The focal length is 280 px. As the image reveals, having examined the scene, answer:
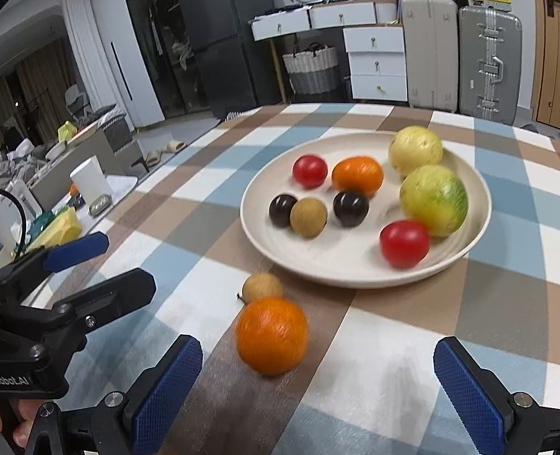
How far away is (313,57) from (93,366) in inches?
76.42

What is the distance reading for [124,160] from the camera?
5.260 feet

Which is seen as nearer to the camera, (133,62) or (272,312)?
(272,312)

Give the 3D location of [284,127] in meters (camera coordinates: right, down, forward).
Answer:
(0.004, -0.162, 0.438)

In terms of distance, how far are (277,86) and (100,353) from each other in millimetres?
2243

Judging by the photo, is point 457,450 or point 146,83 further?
point 146,83

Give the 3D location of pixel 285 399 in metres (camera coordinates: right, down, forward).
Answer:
(0.000, 0.093, 0.134)

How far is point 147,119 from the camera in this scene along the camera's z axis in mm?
2994

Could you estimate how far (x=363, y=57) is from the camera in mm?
1458

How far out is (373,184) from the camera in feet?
0.731

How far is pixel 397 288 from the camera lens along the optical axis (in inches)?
6.68

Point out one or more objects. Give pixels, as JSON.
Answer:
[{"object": "plate", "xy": [479, 219]}]

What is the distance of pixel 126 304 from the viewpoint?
10.5cm

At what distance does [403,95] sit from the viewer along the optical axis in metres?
1.497

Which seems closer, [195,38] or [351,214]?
[351,214]

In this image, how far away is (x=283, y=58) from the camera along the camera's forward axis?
1.724 meters

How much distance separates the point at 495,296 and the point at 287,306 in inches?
5.36

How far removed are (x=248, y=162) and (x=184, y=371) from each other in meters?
0.307
